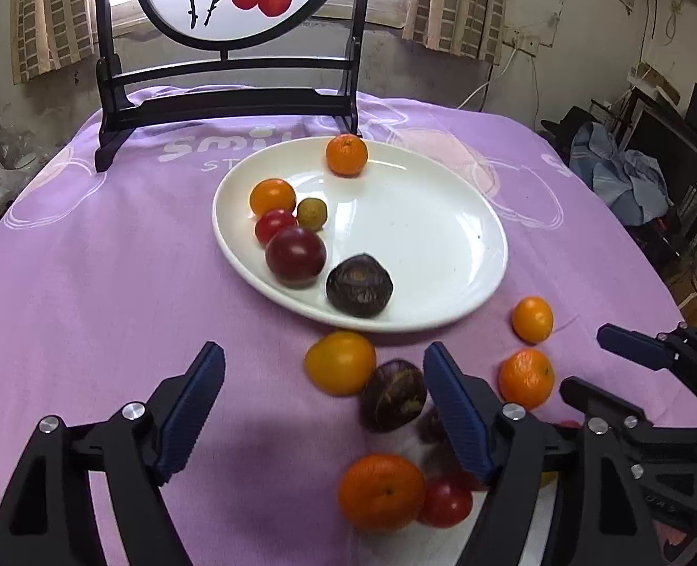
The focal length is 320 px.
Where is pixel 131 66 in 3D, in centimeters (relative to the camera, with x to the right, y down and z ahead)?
(-68.8, -69.5, 67.4)

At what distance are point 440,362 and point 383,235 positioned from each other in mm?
189

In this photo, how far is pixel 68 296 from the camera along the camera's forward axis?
18.5 centimetres

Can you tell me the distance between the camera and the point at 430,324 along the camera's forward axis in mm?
186

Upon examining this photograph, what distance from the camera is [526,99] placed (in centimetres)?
99.2

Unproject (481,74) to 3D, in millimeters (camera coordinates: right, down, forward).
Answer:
(500, -738, 906)

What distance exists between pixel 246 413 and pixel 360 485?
0.258 ft

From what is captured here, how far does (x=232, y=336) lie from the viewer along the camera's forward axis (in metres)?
0.20

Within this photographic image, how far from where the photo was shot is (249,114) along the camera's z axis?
1.232ft

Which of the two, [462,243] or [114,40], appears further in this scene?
[114,40]

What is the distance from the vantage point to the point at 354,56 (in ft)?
1.09

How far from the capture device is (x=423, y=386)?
169mm

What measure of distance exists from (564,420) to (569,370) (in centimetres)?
4.9

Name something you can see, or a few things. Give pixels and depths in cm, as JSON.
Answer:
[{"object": "plate", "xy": [432, 235], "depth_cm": 28.9}]

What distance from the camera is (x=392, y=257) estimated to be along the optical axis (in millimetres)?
264

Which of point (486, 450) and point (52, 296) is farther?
point (52, 296)

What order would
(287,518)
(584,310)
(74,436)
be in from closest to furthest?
(74,436) < (287,518) < (584,310)

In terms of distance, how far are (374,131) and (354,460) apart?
0.42 m
